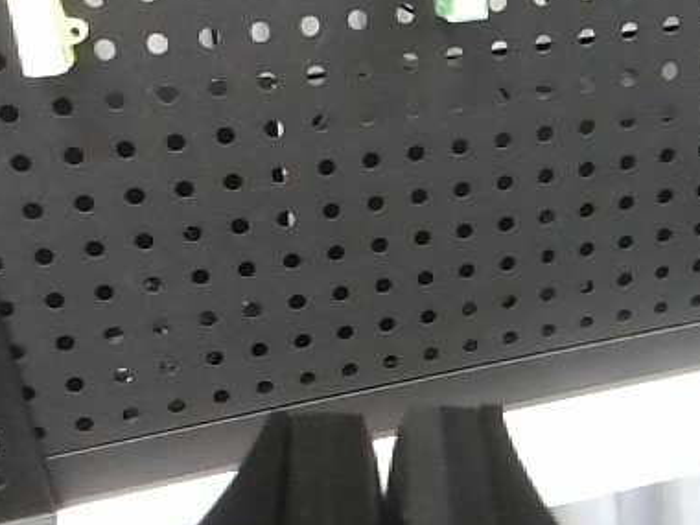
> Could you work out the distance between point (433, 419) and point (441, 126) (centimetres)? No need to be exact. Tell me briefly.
distance from point (433, 419) to point (441, 126) is roughly 22 cm
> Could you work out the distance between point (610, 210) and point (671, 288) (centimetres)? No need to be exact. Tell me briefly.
distance from point (610, 210) to point (671, 288) is roughly 5 cm
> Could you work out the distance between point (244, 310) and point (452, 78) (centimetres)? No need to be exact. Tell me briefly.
distance from point (244, 310) to point (452, 78) is roughly 11 cm
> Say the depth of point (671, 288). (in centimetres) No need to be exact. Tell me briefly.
The distance from the camera to point (671, 288) is 36 cm.
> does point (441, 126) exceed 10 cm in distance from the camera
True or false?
True
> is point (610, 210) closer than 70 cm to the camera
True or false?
True
